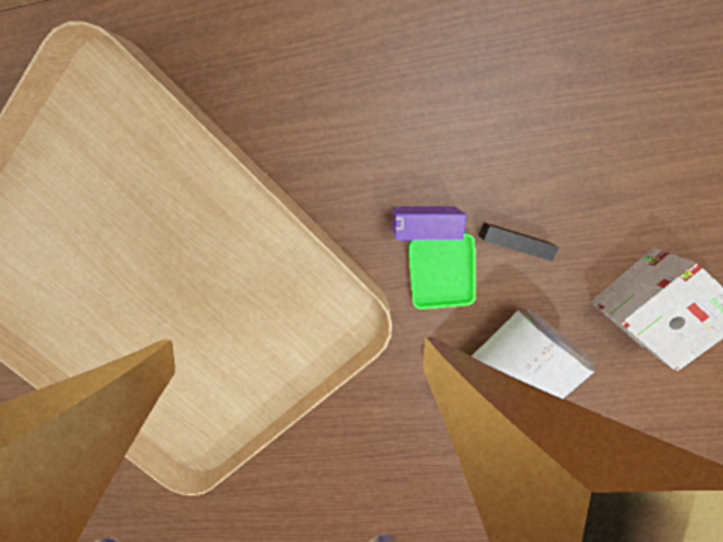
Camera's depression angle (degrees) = 72
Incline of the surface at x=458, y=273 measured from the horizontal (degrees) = 0
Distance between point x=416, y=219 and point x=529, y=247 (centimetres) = 10.6
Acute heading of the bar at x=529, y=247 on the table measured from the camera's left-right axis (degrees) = 18
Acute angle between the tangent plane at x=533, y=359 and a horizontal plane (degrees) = 36
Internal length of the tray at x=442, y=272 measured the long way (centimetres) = 6.5
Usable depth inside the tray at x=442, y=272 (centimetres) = 0.8
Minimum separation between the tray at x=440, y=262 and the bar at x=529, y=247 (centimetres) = 0.6
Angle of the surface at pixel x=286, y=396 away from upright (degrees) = 89
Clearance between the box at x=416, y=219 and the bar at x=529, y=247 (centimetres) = 2.3
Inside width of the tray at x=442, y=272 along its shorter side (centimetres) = 5.3
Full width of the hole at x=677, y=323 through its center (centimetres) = 1.3
